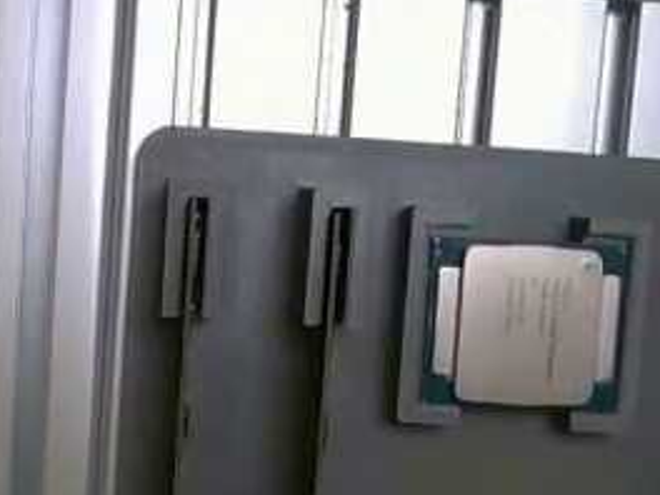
The image puts the spot at pixel <581, 41> at a depth of 11.5 inches.
The distance of the spot at pixel <306, 431> from the spot at pixel <383, 411> is about 0.9 inches.
Measured in 3D, the distance from the spot at pixel <296, 203> to the spot at pixel <466, 433> is 3.1 inches.
The distance from the spot at pixel <581, 41> to the spot at pixel <96, 81> is 5.3 inches.
The scene depth at the spot at pixel <306, 431> is 10.7 inches.
As far as I can tell, the spot at pixel <96, 81> is 10.6 inches from the camera.
